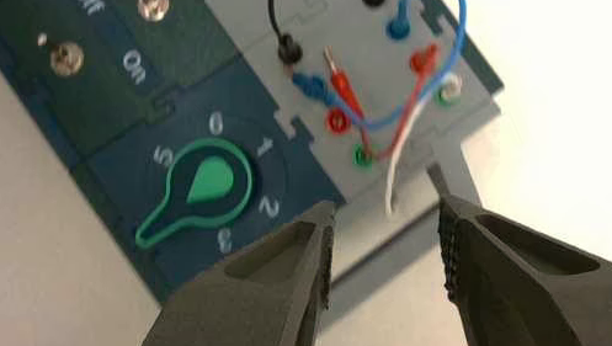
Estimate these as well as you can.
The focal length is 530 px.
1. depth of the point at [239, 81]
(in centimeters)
28.2
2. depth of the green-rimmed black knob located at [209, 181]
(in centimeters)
26.0
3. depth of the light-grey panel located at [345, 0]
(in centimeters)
28.1
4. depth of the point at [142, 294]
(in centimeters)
36.7
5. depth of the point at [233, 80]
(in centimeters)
28.2
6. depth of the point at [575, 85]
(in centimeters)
35.9
